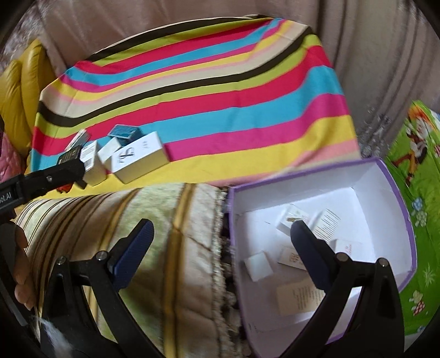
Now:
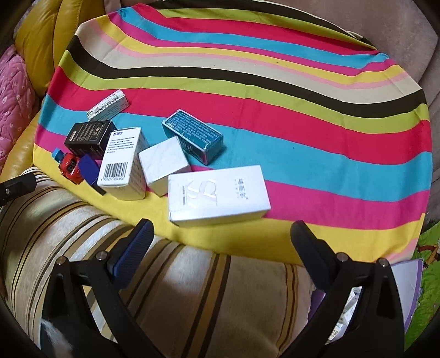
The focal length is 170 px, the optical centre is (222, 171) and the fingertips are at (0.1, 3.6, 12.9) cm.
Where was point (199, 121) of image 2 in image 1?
[128, 126]
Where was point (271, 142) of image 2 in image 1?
[176, 120]
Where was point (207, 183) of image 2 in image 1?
[129, 149]
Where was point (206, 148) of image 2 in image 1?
[130, 136]
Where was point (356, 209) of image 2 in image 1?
[251, 135]
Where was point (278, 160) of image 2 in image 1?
[181, 128]
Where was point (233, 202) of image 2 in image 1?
[142, 152]
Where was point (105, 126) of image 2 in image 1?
[77, 148]
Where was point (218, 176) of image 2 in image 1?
[134, 144]
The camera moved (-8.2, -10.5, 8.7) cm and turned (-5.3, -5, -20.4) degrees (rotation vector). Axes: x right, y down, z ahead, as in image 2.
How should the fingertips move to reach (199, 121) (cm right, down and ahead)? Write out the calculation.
In image 1: (128, 126)
Lens distortion: too large to triangulate
Estimated depth ~ 18.1 cm
Right of the camera ~ -2.6 cm
Down from the camera ~ -5.5 cm
From the fingertips = (right, down, depth) - fingertips = (-2.6, -5.5, 18.1) - (0.1, 3.6, 12.9) = (-2.7, -9.1, 5.2) cm
Between the fingers? no
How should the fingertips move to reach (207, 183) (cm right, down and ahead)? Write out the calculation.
In image 1: (129, 149)
Lens distortion: too large to triangulate
Estimated depth ~ 13.9 cm
Right of the camera = (x - centre x) * depth / focal length = (207 - 222) * 13.9 / 170 = -1.2 cm
Down from the camera = (y - centre y) * depth / focal length = (183 - 171) * 13.9 / 170 = 1.0 cm
From the fingertips = (right, down, depth) - fingertips = (-1.2, 1.0, 13.9) - (0.1, 3.6, 12.9) = (-1.3, -2.6, 1.0) cm
Between the fingers? no
